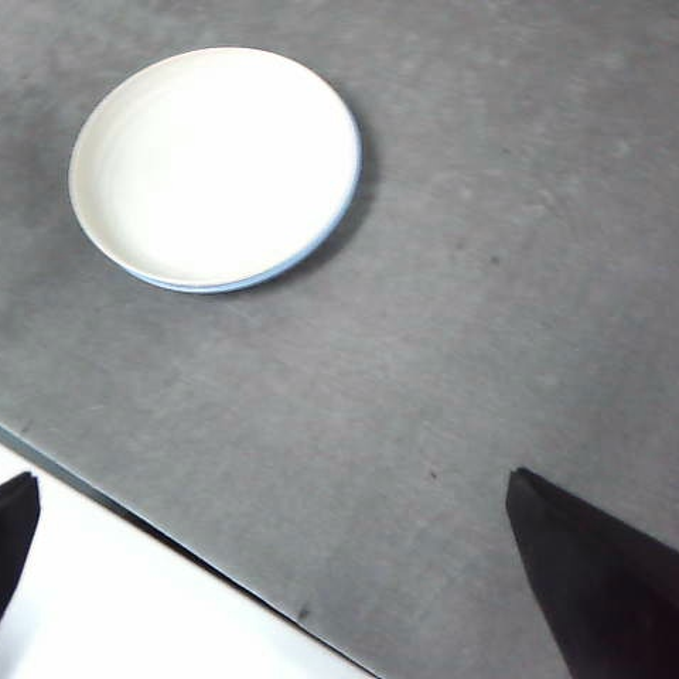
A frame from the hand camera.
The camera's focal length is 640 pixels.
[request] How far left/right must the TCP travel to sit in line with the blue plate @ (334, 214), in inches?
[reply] 1.6in right.
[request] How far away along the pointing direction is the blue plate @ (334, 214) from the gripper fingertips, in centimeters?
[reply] 31.8cm.
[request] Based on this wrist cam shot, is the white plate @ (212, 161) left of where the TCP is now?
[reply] Yes.
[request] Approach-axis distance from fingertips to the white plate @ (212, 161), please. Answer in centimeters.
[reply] 38.9cm.
